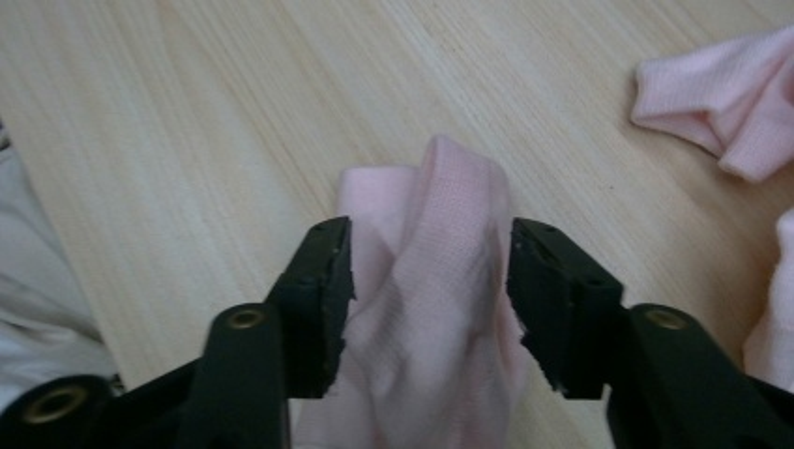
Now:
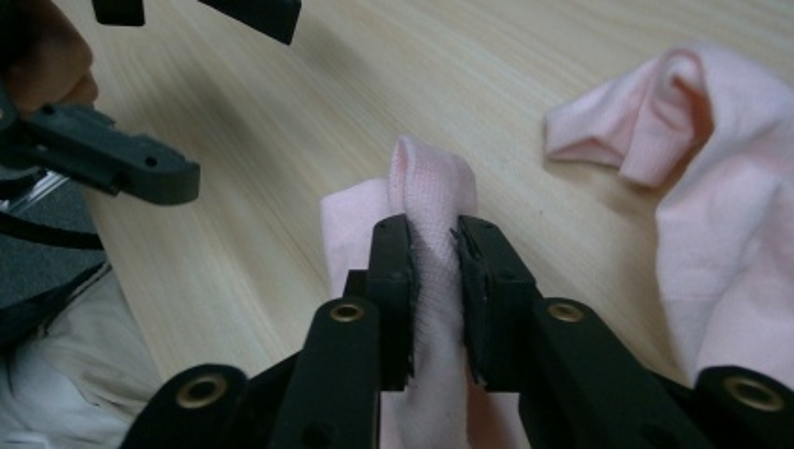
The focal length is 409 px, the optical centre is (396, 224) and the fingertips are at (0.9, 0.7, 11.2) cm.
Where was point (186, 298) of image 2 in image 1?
[135, 217]
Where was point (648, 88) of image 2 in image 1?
[786, 62]
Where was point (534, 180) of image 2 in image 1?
[608, 145]
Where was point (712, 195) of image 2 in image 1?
out of view
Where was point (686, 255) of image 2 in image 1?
out of view
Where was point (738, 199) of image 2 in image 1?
out of view
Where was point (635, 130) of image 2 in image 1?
[755, 111]
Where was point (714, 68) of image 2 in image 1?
out of view
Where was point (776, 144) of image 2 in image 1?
out of view
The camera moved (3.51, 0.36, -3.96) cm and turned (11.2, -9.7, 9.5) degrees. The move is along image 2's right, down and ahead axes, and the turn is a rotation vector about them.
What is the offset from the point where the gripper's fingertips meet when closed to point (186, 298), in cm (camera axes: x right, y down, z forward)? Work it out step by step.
Same point in image 1: (135, 217)
Lens distortion: small
With the camera's turn undone = (135, 217) rotated by (-11.2, 9.7, -9.5) degrees = (227, 330)
Disparity in x = 227 - 186 = 41 px
Pixels from centre = 227 - 396 = -169 px
Depth = (focal length * move right - pixels from centre * move ahead) / disparity = (409 * 3.51 - (-169) * (-3.96)) / 41 = (1435.59 - 669.24) / 41 = 766.35 / 41 = 18.7 cm
Right of the camera = (x - centre x) * depth / focal length = (186 - 396) * 18.7 / 409 = -9.6 cm
Down from the camera = (y - centre y) * depth / focal length = (298 - 224) * 18.7 / 409 = 3.4 cm
Offset = (right, down, depth) - fingertips = (-9.6, 3.4, 18.7) - (0.9, 0.7, 11.2) = (-10.5, 2.7, 7.5) cm
If I closed now, would that point be between the fingertips? no
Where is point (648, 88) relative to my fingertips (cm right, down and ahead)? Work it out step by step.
Same point in image 1: (786, 62)
Lens distortion: small
With the camera's turn undone = (786, 62) rotated by (-11.2, 9.7, -9.5) degrees = (871, 54)
Disparity in x = 871 - 648 = 223 px
Pixels from centre = 871 - 396 = 475 px
Depth = (focal length * move right - pixels from centre * move ahead) / disparity = (409 * 3.51 - 475 * (-3.96)) / 223 = (1435.59 - (-1881)) / 223 = 3316.59 / 223 = 14.9 cm
Right of the camera = (x - centre x) * depth / focal length = (648 - 396) * 14.9 / 409 = 9.2 cm
Down from the camera = (y - centre y) * depth / focal length = (88 - 224) * 14.9 / 409 = -5.0 cm
Offset = (right, down, depth) - fingertips = (9.2, -5.0, 14.9) - (0.9, 0.7, 11.2) = (8.3, -5.7, 3.7) cm
If I closed now, would that point be between the fingertips? no
